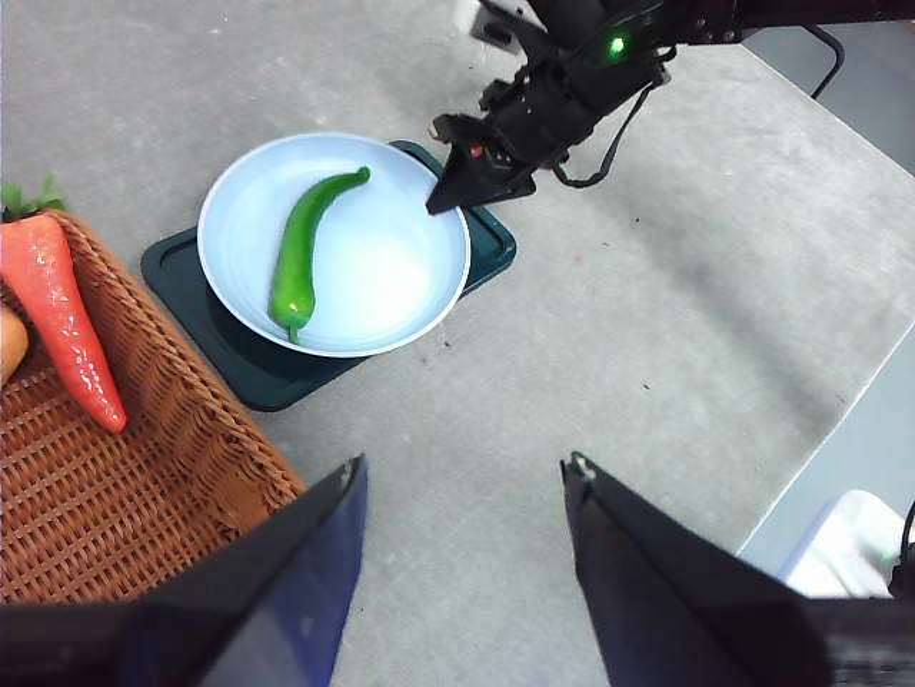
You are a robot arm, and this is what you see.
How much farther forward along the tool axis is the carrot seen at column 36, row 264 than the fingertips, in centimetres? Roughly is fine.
That'd be 27 centimetres.

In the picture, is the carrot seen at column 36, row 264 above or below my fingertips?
The carrot seen at column 36, row 264 appears above the fingertips in the picture.

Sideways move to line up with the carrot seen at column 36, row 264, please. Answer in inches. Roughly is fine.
10 inches to the left, roughly.

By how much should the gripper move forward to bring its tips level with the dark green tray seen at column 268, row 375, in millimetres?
310 millimetres from the fingertips.

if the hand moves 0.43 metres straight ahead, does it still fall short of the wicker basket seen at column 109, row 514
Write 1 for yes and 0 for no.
0

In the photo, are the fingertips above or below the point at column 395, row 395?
The fingertips appear below the point at column 395, row 395 in the photo.

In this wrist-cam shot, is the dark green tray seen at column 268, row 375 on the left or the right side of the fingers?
The dark green tray seen at column 268, row 375? left.

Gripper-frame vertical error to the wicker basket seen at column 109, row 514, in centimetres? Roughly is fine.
The gripper's vertical error to the wicker basket seen at column 109, row 514, expressed in its own frame, is 15 centimetres down.

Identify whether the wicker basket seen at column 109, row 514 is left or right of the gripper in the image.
Left for the wicker basket seen at column 109, row 514.

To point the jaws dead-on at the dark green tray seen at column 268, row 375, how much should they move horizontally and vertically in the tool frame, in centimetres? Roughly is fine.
Move 14 centimetres to the left and 11 centimetres down.

